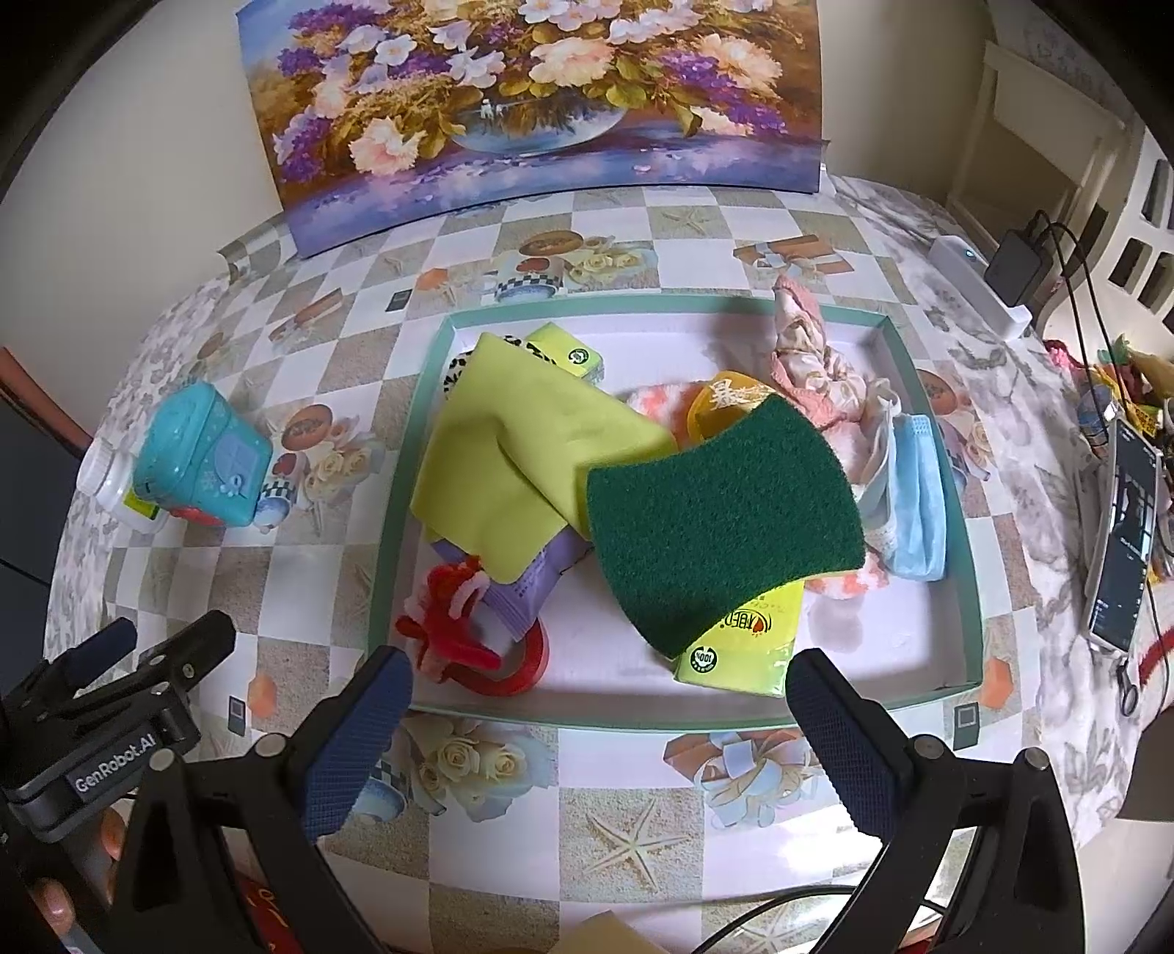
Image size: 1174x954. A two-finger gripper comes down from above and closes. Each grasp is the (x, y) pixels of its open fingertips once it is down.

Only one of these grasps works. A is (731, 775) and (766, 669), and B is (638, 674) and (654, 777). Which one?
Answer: A

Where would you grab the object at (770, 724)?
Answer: [[666, 753], [666, 700]]

